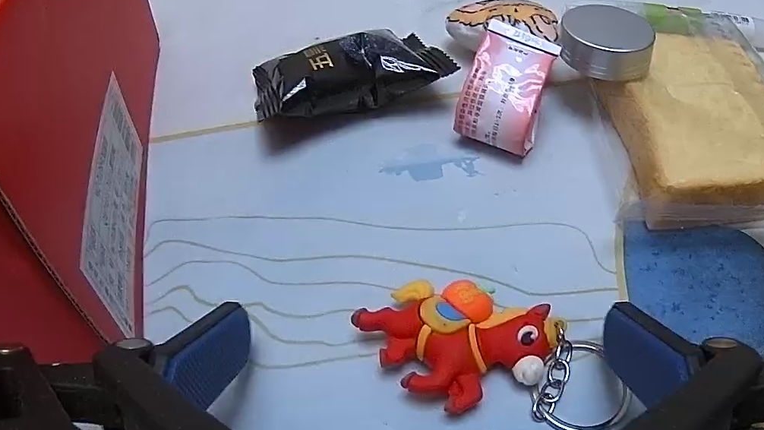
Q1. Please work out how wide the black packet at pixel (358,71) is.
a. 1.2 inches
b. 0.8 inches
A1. a.

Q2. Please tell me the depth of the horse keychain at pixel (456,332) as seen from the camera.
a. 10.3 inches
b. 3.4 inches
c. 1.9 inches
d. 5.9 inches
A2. d.

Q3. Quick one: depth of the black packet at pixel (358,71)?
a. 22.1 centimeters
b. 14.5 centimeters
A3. a.

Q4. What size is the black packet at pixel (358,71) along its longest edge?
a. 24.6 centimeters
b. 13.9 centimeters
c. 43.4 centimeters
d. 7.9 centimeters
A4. d.

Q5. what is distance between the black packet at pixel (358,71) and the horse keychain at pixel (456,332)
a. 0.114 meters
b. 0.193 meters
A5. a.

